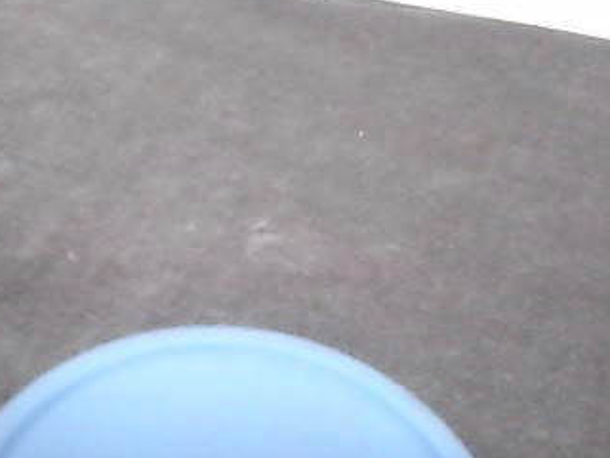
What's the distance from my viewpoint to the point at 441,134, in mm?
Depth: 344 millimetres.

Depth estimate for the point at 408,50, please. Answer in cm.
It's about 39.4 centimetres away.

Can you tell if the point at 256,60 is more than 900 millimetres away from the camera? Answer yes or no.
no

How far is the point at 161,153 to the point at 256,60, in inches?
I get 3.2 inches.

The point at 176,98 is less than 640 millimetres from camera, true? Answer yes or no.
yes

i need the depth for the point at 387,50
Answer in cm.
The depth is 39.3 centimetres.

